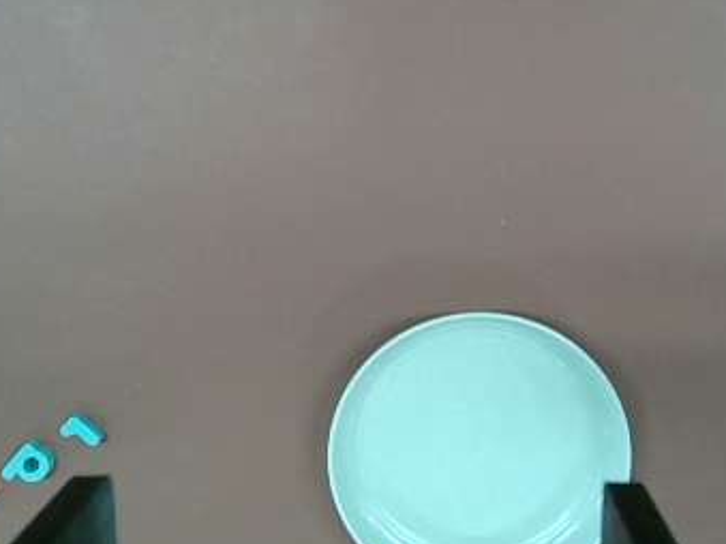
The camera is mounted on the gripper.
What is the Euclidean distance between the point at column 705, row 33 and the green plate @ column 480, row 455, in mm? Format: JSON
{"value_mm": 316}
Are the camera and the green plate @ column 480, row 455 separated by more than 300 mm? Format: JSON
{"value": true}
Range to the point at column 538, row 536, in mm? Format: JSON
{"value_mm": 576}
Range to the point at column 705, row 33, in mm? Format: JSON
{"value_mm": 505}
From the camera, how far is the point at column 658, row 352, in mm? Format: JSON
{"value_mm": 549}
does the point at column 63, row 296 sit further than 260 mm away from the lens
Format: JSON
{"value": true}
From where this photo was taken, how far away is the point at column 277, row 429, in mm? Format: JSON
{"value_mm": 584}
